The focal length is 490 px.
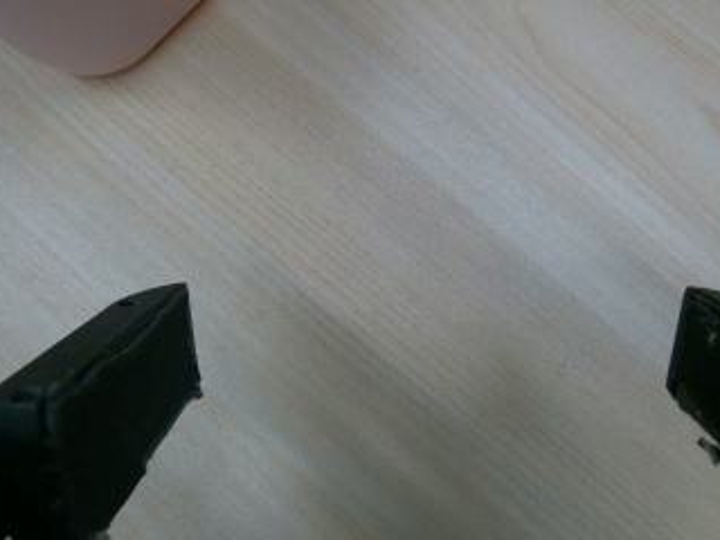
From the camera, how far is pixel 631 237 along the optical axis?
12.9cm

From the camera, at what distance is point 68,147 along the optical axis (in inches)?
5.36

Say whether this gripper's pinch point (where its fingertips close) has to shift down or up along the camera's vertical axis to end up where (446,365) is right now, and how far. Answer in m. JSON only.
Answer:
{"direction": "down", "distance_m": 0.018}

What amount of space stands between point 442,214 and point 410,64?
4.5cm

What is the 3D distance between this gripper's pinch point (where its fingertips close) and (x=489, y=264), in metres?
0.03

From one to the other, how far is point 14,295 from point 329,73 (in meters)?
0.10

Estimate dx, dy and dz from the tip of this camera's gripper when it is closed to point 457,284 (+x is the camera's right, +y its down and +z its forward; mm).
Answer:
(11, -2, 17)

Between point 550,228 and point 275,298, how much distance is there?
0.249 ft

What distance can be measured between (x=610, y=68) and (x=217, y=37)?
4.46 inches

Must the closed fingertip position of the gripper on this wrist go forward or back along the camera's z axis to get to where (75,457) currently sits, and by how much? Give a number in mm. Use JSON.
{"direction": "back", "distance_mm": 52}

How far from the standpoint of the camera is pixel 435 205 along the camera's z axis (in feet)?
0.43

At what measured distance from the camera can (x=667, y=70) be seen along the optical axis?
0.14m

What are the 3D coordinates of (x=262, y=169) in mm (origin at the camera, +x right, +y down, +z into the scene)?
(-26, -27, 134)

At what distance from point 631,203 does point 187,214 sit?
121mm

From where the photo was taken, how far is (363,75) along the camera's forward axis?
0.14 m

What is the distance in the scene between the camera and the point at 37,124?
0.451ft

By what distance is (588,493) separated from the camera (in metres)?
0.12

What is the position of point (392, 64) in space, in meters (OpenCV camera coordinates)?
(0.009, -0.059, 0.138)

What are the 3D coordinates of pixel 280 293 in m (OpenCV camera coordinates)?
(-0.021, 0.006, 0.129)

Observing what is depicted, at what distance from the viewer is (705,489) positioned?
0.391 ft

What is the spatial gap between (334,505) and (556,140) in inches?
4.47

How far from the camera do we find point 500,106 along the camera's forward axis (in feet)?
0.45
